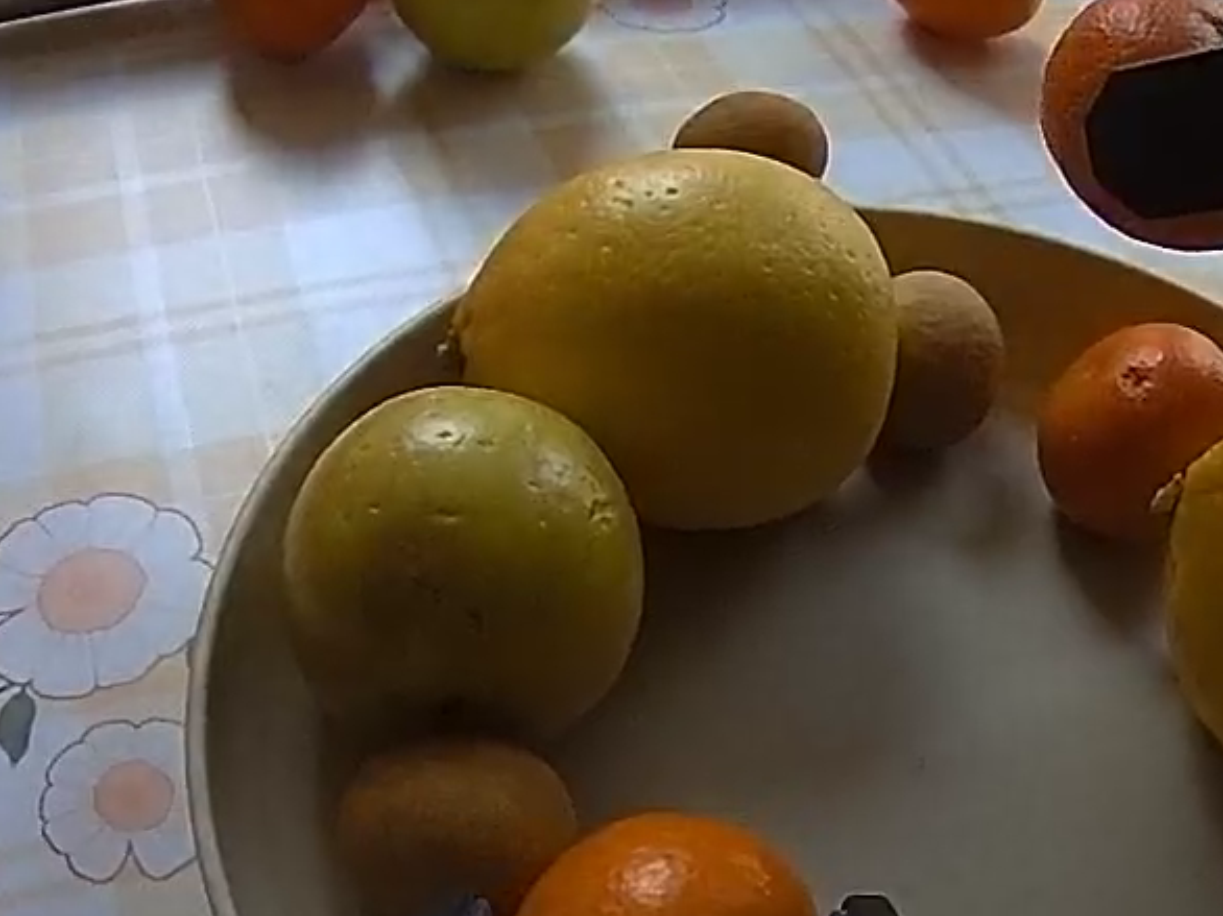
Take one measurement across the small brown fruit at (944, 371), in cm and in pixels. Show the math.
Actual span: about 2.8 cm
Edge pixels: (936, 448), (954, 278)
Span in the image = sqrt((954 - 936)^2 + (448 - 278)^2) = 171 px
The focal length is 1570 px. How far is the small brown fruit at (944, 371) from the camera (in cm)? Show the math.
Distance = focal length * actual span / span in the image = 1570 * 2.8 / 171 = 25.7 cm
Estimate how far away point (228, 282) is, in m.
0.276
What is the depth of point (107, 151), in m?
0.301
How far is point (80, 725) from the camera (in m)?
0.211
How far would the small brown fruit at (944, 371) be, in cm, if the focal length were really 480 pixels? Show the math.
Distance = focal length * actual span / span in the image = 480 * 2.8 / 171 = 7.9 cm
